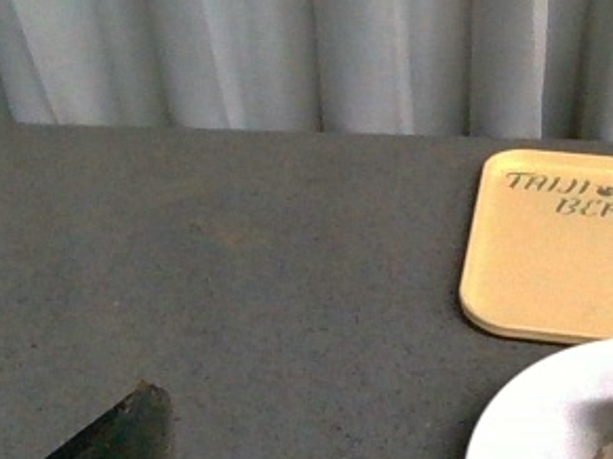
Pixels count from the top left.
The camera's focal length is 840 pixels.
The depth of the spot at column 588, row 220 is 58.3 cm.
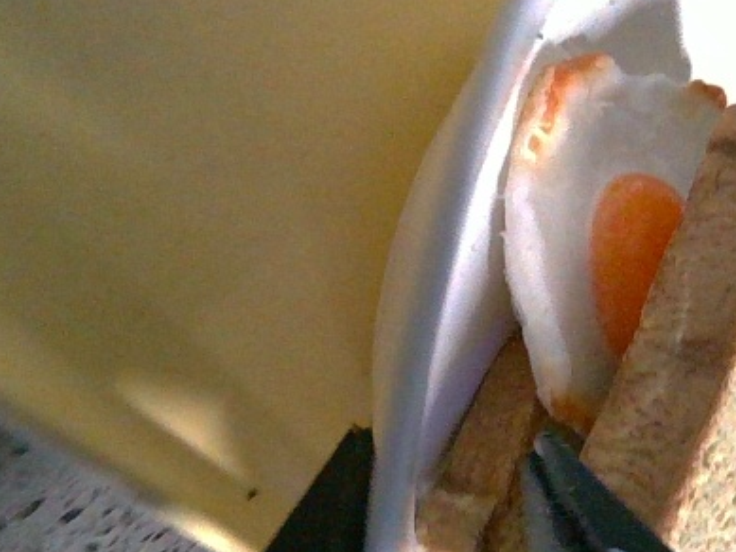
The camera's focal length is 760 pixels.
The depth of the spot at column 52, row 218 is 8.4 cm.
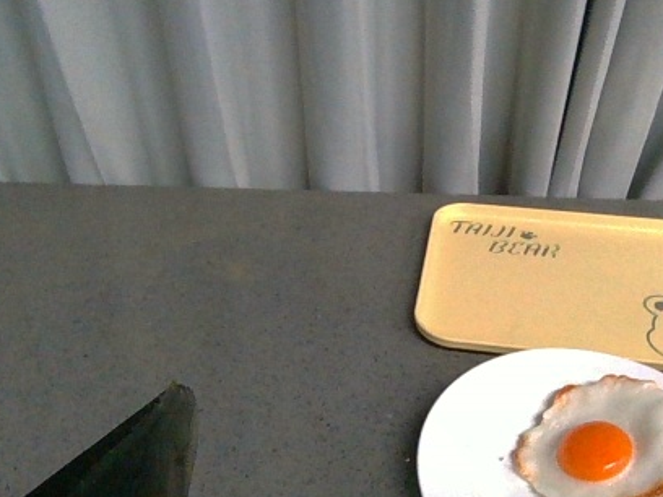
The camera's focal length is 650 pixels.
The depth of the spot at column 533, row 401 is 40.7 cm.
